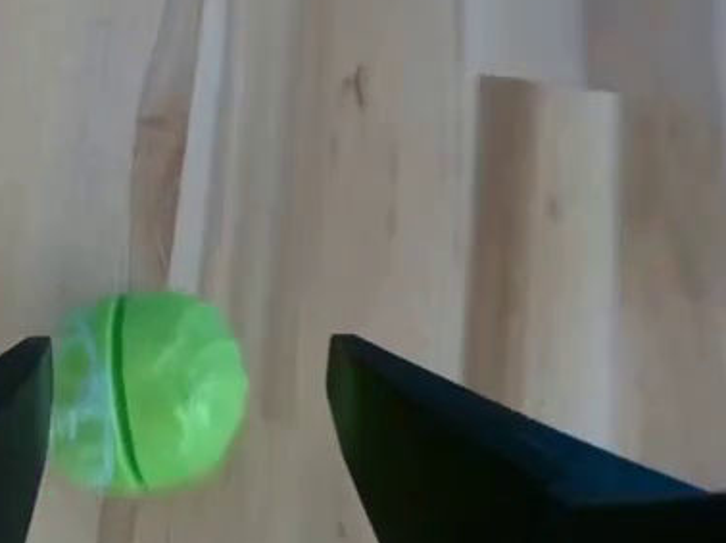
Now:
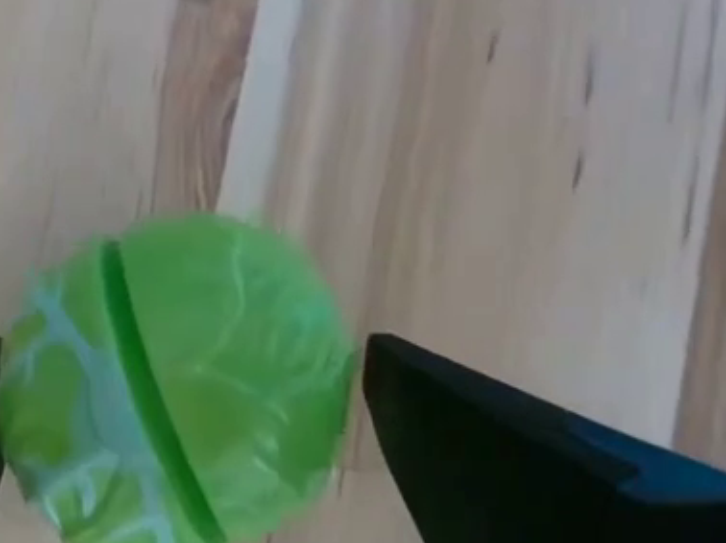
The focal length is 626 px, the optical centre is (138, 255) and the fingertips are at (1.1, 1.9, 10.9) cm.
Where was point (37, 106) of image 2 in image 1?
[52, 199]
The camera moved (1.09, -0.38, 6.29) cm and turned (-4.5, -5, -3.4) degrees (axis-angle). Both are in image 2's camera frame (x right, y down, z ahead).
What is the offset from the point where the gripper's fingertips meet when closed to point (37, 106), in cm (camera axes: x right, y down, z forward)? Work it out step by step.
Match in image 1: (52, 199)
Lens distortion: small
Corrected for the turn = (52, 199) rotated by (4.5, 5, 3.4) degrees = (111, 146)
Disparity in x = 111 − 37 = 74 px
Pixels from centre = 111 − 138 = -27 px
Depth = (focal length × move right − pixels from centre × move ahead) / disparity = (626 × 1.09 − (-27) × 6.29) / 74 = (682.34 − (-169.83)) / 74 = 852.17 / 74 = 11.5 cm
Right of the camera = (x − centre x) × depth / focal length = (37 − 138) × 11.5 / 626 = -1.9 cm
Down from the camera = (y − centre y) × depth / focal length = (106 − 255) × 11.5 / 626 = -2.7 cm
Offset = (right, down, depth) − fingertips = (-1.9, -2.7, 11.5) − (1.1, 1.9, 10.9) = (-3.0, -4.6, 0.6) cm
Between the fingers? no
